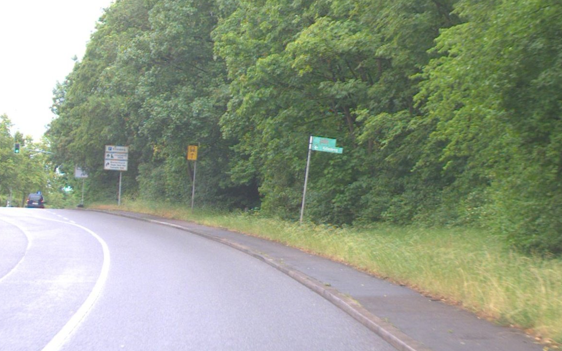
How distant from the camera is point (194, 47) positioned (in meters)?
71.4

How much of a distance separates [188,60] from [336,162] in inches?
1018

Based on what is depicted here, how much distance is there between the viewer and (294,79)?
53164 millimetres

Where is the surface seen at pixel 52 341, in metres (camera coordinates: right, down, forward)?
(-2.26, 1.63, 16.33)

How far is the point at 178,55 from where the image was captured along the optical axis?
245 ft

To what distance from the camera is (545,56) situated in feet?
78.9

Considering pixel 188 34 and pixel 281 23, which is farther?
pixel 188 34

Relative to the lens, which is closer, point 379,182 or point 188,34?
point 379,182

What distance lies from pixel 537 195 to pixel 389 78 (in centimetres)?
1938

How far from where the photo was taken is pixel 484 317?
18.8 meters

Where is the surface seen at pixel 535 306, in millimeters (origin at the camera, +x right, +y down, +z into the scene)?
(2737, 1399, 17724)

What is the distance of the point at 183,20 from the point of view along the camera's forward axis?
71925mm

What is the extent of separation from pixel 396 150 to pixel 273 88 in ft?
19.4

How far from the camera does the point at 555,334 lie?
16.0 meters

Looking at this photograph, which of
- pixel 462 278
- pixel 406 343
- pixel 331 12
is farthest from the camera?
pixel 331 12

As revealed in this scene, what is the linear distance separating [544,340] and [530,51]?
8.84m

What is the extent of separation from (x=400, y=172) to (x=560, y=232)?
66.2ft

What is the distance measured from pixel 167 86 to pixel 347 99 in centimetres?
2234

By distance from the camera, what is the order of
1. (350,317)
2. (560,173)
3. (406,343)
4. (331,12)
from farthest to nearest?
(331,12) > (560,173) > (350,317) > (406,343)

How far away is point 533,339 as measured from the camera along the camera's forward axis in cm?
1609

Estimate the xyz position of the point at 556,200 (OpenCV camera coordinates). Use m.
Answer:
(4.68, 0.41, 27.95)

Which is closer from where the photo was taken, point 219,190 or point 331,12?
point 331,12

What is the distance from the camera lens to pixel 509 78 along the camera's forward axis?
77.5ft
